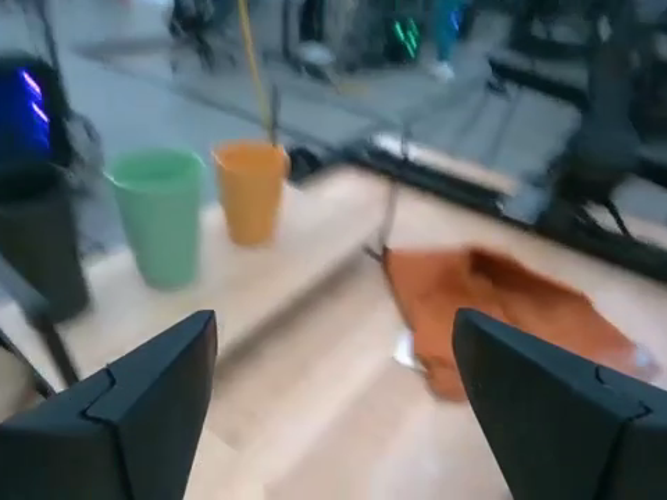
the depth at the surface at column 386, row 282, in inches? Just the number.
22.4

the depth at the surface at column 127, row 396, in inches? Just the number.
2.5

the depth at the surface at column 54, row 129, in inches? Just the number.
82.0

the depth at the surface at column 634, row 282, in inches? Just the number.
24.9

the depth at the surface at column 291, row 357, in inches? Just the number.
17.7

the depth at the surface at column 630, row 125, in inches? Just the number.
23.9

